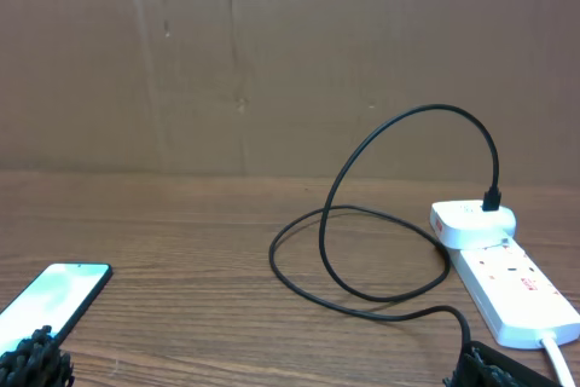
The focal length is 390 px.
What's the left-right separation from the fingertips to the phone at (51, 304)? I'd say 20.7 cm left.
How far must you still advance to be level with the phone at (51, 304)? 22.9 cm.
